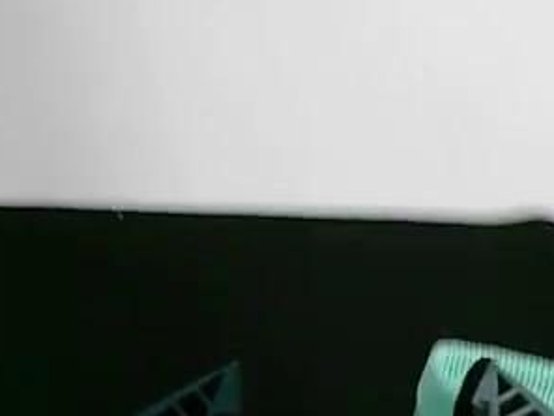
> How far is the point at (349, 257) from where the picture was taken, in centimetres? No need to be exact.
Approximately 49 cm.
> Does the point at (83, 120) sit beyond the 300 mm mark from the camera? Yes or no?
Yes.
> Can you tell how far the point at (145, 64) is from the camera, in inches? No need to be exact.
Approximately 21 in.
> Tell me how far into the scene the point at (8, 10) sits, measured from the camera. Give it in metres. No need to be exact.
Approximately 0.51 m.
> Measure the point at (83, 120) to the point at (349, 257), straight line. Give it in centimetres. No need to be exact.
Approximately 19 cm.
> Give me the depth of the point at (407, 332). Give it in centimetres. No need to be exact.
Approximately 46 cm.
